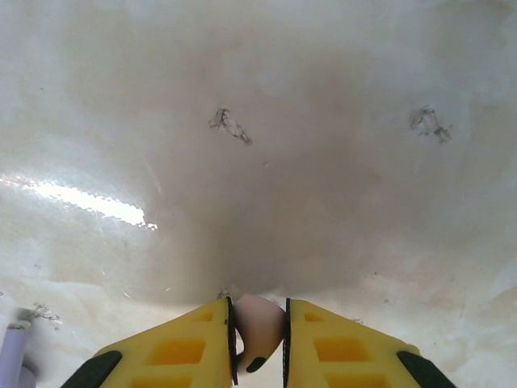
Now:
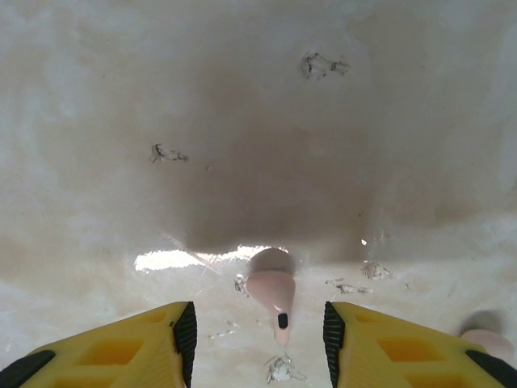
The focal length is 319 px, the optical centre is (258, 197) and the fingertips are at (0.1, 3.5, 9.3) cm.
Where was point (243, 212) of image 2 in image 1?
[275, 225]
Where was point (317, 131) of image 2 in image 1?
[388, 181]
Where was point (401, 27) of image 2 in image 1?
[507, 129]
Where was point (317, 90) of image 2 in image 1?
[413, 144]
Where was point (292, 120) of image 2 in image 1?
[374, 160]
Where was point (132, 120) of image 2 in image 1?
[214, 66]
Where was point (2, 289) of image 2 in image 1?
out of view
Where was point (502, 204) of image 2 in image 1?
[481, 309]
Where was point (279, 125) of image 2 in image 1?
[361, 158]
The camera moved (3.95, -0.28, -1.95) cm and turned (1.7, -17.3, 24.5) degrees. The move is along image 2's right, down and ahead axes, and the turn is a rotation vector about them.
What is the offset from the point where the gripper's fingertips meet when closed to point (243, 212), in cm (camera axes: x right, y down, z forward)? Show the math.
Match in image 1: (275, 225)
Lens distortion: small
Without the rotation = (275, 225) rotated by (-1.7, 17.3, -24.5) degrees = (387, 205)
Parallax in x = 387 − 243 = 144 px
Pixels from centre = 387 − 258 = 129 px
Depth = (focal length × move right − pixels from centre × move ahead) ÷ parallax = (319 × 3.95 − 129 × (-1.95)) ÷ 144 = (1260.05 − (-251.55)) ÷ 144 = 1511.6 ÷ 144 = 10.5 cm
Right of the camera = (x − centre x) × depth ÷ focal length = (243 − 258) × 10.5 ÷ 319 = -0.5 cm
Down from the camera = (y − centre y) × depth ÷ focal length = (212 − 197) × 10.5 ÷ 319 = 0.5 cm
Offset = (right, down, depth) − fingertips = (-0.5, 0.5, 10.5) − (0.1, 3.5, 9.3) = (-0.6, -3.0, 1.2) cm
Would the fingertips close on that exact spot? no
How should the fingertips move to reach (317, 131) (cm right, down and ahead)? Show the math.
Match in image 1: (388, 181)
Lens distortion: small
Without the rotation = (388, 181) rotated by (-1.7, 17.3, -24.5) degrees = (495, 103)
Parallax in x = 495 − 317 = 178 px
Pixels from centre = 495 − 258 = 237 px
Depth = (focal length × move right − pixels from centre × move ahead) ÷ parallax = (319 × 3.95 − 237 × (-1.95)) ÷ 178 = (1260.05 − (-462.15)) ÷ 178 = 1722.2 ÷ 178 = 9.7 cm
Right of the camera = (x − centre x) × depth ÷ focal length = (317 − 258) × 9.7 ÷ 319 = 1.8 cm
Down from the camera = (y − centre y) × depth ÷ focal length = (131 − 197) × 9.7 ÷ 319 = -2.0 cm
Offset = (right, down, depth) − fingertips = (1.8, -2.0, 9.7) − (0.1, 3.5, 9.3) = (1.7, -5.5, 0.4) cm
Would the fingertips close on that exact spot? no
